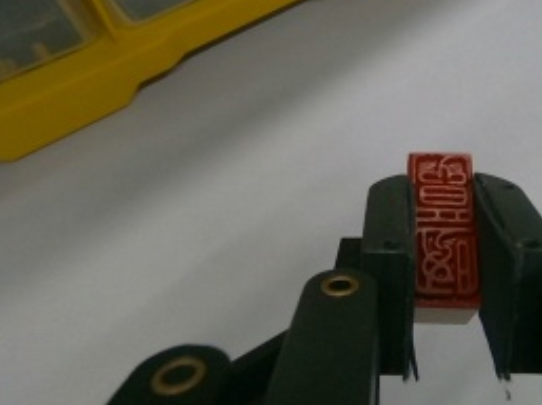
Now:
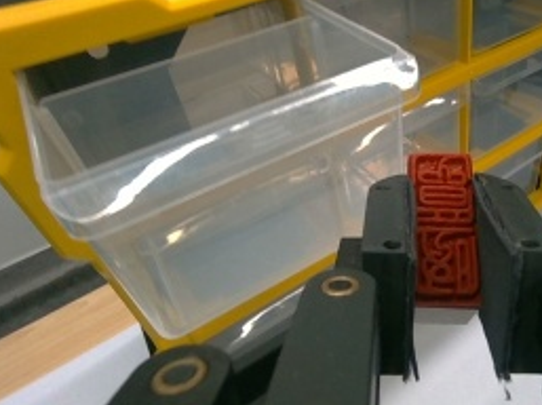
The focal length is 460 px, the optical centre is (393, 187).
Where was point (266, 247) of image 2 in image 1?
out of view
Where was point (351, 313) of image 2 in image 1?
on the gripper
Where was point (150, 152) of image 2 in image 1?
out of view
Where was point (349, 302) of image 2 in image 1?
on the gripper
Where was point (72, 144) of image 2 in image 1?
out of view
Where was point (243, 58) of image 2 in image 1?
out of view
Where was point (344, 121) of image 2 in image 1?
out of view
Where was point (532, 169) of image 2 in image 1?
out of view
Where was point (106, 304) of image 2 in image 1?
out of view
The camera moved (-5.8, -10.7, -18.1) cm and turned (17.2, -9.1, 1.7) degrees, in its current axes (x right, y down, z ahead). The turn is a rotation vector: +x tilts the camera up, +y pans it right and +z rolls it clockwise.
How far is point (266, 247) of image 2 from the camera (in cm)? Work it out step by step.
In image 1: out of view, so can't triangulate
Depth by eye ≈ 17.8 cm
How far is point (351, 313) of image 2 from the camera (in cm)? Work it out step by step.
In image 1: it moves with the camera, so can't triangulate
Depth by eye ≈ 6.5 cm
